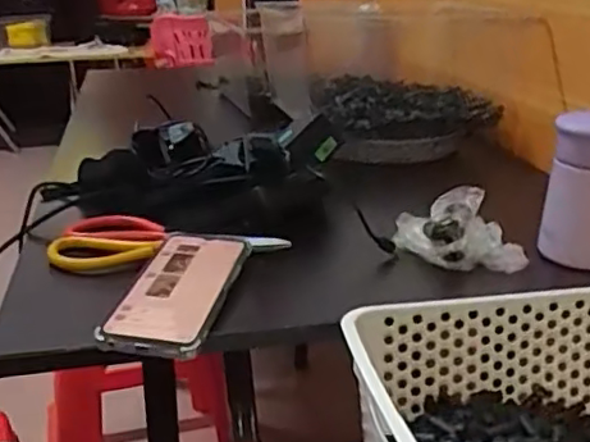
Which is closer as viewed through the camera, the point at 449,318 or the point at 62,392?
the point at 449,318

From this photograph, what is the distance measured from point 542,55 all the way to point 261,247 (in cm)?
50.1

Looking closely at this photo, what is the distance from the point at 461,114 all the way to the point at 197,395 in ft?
3.469

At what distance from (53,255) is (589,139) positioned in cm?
47.3

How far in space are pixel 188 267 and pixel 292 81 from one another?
3.023 feet

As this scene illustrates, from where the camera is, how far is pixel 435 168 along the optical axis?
0.951 meters

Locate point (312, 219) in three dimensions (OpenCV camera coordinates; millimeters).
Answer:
(17, -1, 696)

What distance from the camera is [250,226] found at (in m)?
0.688

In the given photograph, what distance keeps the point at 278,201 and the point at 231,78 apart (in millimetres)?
708

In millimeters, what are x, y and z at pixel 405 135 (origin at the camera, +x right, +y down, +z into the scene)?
(133, -104, 876)

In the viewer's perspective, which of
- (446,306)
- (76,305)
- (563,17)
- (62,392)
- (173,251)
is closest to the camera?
(446,306)

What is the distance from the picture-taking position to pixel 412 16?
1.212 meters

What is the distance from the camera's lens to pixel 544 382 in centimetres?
58.6

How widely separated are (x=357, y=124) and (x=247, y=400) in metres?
0.357

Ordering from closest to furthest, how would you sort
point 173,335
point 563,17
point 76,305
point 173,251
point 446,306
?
1. point 173,335
2. point 446,306
3. point 173,251
4. point 76,305
5. point 563,17

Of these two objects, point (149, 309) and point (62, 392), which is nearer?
point (149, 309)

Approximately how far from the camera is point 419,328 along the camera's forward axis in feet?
1.820

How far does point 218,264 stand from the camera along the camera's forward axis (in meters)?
0.591

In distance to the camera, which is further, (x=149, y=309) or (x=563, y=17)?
(x=563, y=17)

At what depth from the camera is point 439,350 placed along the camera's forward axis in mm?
564

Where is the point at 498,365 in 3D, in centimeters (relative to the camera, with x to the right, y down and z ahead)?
(15.9, 11.3, 57.5)

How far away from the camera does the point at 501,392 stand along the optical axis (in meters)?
0.579

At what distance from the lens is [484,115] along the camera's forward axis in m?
0.926
